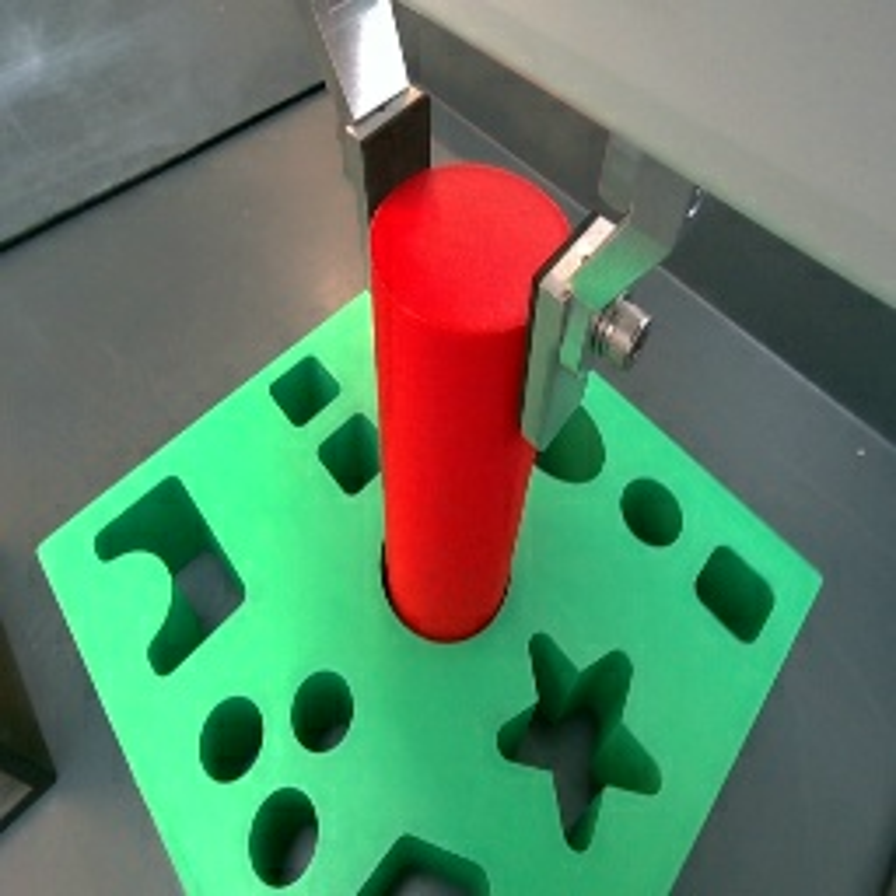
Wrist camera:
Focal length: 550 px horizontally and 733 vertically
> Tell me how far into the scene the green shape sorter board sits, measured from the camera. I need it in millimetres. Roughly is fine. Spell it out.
One hundred ninety-two millimetres
